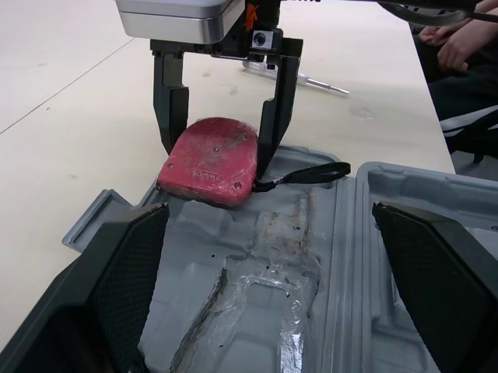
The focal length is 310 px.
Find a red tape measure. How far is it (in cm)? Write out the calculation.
Position in the image: (209, 165)
Opposite edges: (170, 151), (256, 168)
Size in pixels = √((256 − 170)² + (168 − 151)²) = 88 px
Real size ≈ 5.5 cm
Depth = focal length × real size / size in pixels = 310 × 5.5 / 88 = 19.4 cm
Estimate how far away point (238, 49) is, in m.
0.164
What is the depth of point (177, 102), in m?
0.199
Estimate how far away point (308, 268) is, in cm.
16.4
